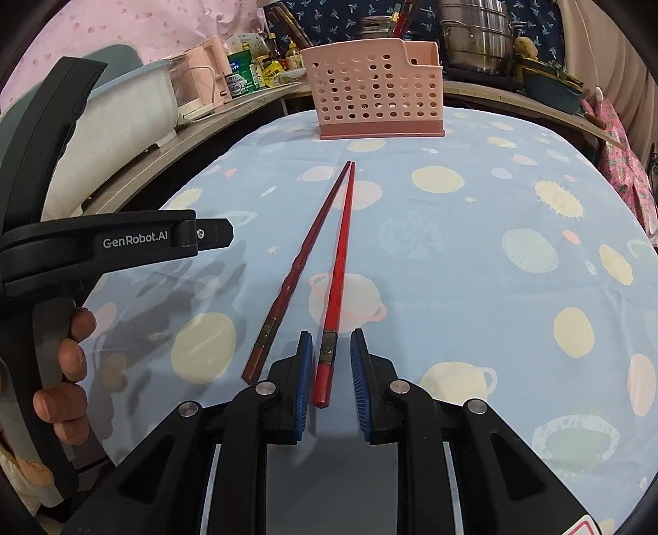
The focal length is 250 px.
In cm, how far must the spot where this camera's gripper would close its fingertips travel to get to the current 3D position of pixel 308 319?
2.4

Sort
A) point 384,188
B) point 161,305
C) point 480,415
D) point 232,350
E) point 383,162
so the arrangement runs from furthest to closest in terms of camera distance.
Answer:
point 383,162 → point 384,188 → point 161,305 → point 232,350 → point 480,415

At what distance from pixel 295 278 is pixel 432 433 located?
12.7 centimetres

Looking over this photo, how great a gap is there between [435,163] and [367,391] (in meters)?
0.247

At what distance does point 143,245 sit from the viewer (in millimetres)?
88

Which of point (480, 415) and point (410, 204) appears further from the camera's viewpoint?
point (410, 204)

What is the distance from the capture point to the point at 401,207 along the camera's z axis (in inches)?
7.77

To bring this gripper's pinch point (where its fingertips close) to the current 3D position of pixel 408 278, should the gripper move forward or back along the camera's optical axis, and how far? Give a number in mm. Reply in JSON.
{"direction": "forward", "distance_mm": 21}

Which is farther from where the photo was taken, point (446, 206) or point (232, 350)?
point (446, 206)

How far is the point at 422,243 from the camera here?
0.552ft

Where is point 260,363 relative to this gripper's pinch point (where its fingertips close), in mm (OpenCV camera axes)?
(-40, 11, 0)

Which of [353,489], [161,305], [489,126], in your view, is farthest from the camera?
[489,126]

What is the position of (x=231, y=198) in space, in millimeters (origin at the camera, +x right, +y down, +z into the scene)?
(-114, -89, 267)

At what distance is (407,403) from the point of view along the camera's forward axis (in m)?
0.069

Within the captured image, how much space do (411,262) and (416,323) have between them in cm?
4.5

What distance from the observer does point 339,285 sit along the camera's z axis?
0.154 metres

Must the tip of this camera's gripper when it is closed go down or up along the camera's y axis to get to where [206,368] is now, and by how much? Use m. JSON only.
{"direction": "down", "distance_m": 0.019}

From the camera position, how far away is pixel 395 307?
139 millimetres

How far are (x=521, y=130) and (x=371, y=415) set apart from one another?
0.515m

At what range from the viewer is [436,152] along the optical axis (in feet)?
0.843

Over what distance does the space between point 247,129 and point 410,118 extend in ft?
1.338

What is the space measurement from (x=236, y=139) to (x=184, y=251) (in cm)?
50.5

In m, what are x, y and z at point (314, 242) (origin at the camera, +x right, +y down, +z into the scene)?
(-0.012, -0.025, 0.187)

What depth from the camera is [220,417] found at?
0.069m

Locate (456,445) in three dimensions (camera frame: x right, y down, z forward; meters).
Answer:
(0.040, 0.054, 0.061)

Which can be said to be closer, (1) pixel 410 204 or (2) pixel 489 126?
(1) pixel 410 204

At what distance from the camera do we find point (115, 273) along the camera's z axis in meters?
0.228
